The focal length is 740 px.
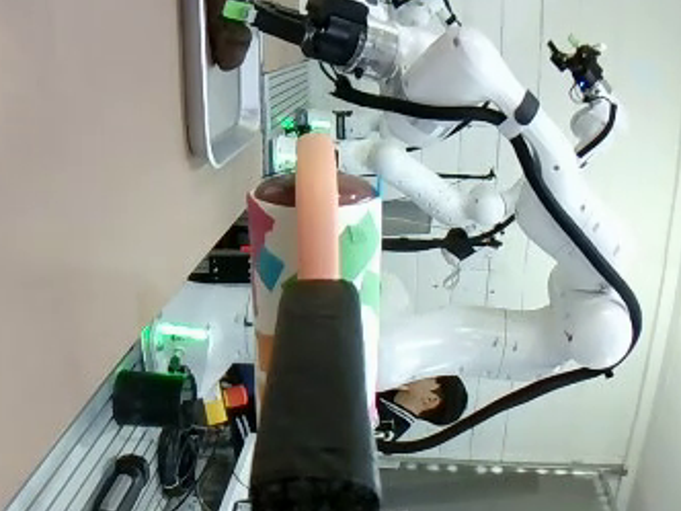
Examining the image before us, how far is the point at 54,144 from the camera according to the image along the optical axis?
48.0 cm

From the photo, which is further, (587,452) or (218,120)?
(587,452)

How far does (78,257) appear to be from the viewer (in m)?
0.52

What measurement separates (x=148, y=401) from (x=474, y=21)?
3173 millimetres

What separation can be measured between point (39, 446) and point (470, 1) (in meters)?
3.59

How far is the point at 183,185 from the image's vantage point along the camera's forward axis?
779mm

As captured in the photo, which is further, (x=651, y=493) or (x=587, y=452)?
(x=587, y=452)

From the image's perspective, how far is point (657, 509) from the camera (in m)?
3.66

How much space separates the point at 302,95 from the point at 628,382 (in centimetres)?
252.5

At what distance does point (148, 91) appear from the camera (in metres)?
0.66

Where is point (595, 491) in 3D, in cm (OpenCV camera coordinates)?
(158.2, 139.3, 419.8)

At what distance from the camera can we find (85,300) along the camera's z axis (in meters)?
0.54

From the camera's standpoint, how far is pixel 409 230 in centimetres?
295.2

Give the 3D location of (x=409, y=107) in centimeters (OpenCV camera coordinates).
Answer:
(8.9, -18.9, 93.9)

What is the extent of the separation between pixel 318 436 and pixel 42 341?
1.325ft

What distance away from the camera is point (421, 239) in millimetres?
2822

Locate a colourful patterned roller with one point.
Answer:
(316, 230)

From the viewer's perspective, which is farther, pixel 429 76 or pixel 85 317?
pixel 429 76
